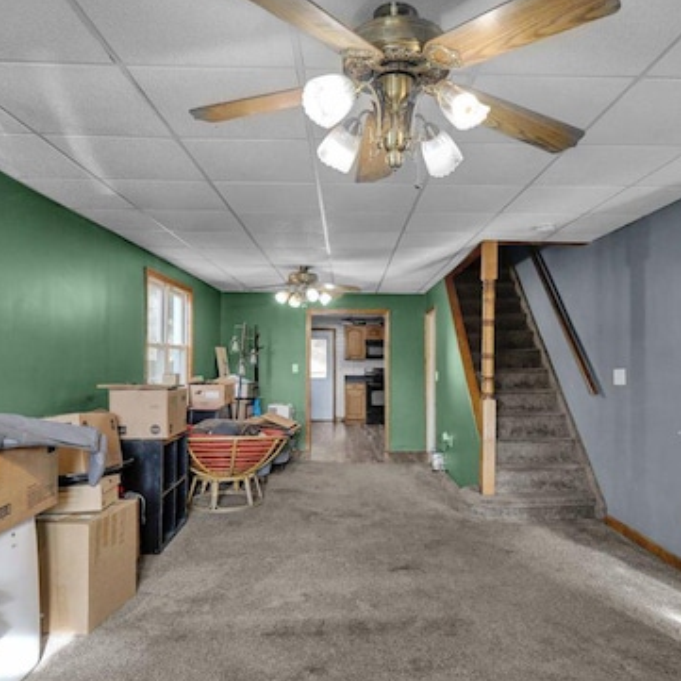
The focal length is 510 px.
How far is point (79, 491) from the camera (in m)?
2.484
